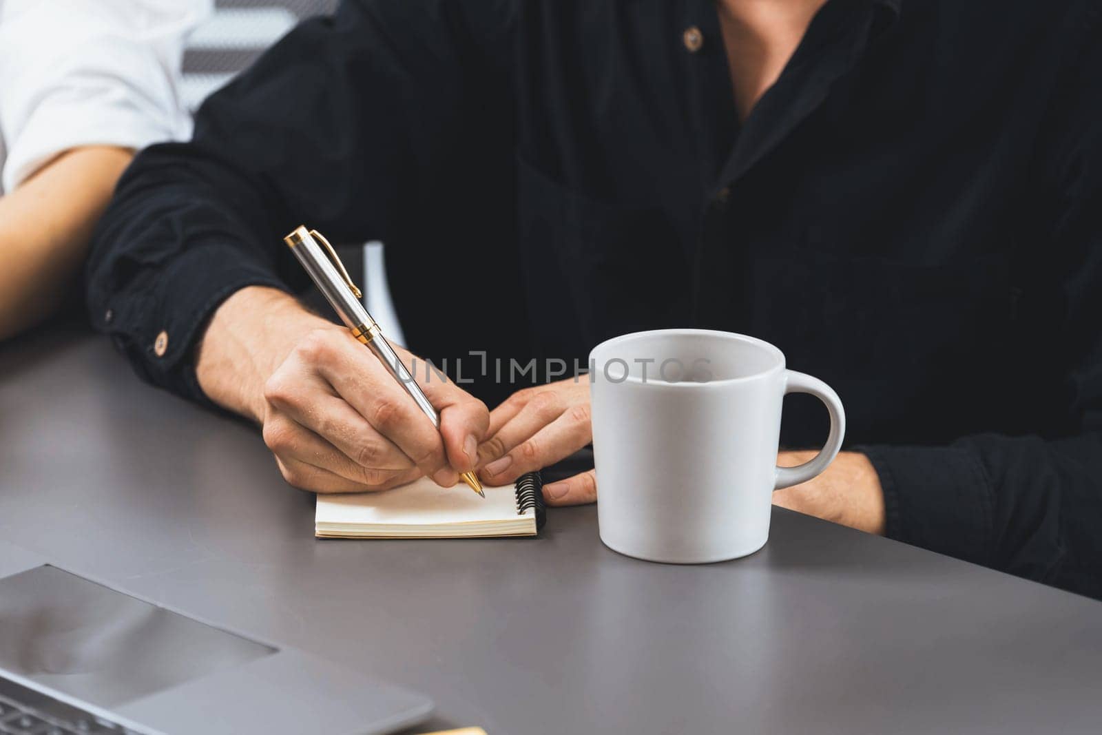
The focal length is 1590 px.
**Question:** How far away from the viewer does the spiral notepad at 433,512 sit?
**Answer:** The camera is 26.8 inches from the spiral notepad at 433,512.

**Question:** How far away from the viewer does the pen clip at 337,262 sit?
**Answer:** The camera is 27.6 inches from the pen clip at 337,262.

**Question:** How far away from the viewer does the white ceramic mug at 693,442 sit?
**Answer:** The camera is 24.4 inches from the white ceramic mug at 693,442.

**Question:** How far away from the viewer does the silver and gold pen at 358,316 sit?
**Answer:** The camera is 27.0 inches from the silver and gold pen at 358,316.

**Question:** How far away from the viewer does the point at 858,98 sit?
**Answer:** The camera is 36.0 inches from the point at 858,98.

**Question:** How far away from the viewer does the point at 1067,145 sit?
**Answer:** The camera is 34.7 inches from the point at 1067,145.

